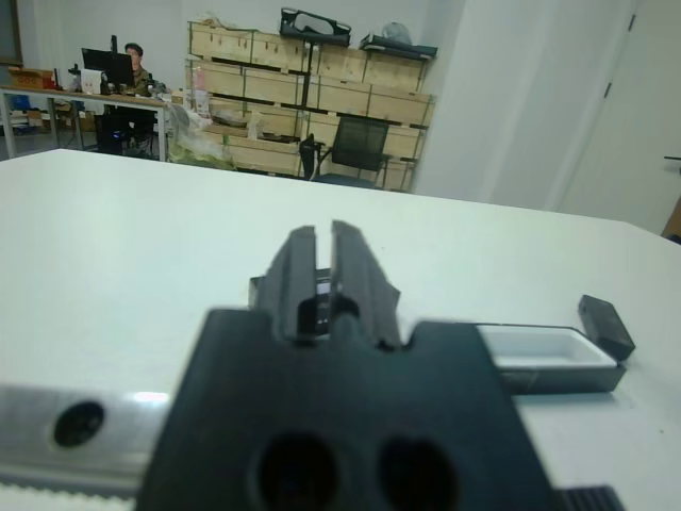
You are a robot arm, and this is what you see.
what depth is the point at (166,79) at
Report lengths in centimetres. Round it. 297 centimetres, roughly.
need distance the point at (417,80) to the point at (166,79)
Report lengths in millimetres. Roughly 2320 millimetres in a straight line.
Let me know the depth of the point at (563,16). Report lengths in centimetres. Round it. 213 centimetres or so.
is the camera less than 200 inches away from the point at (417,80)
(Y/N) Y
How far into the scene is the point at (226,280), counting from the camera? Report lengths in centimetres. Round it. I'd estimate 27 centimetres.
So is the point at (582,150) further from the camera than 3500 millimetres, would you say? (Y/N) N
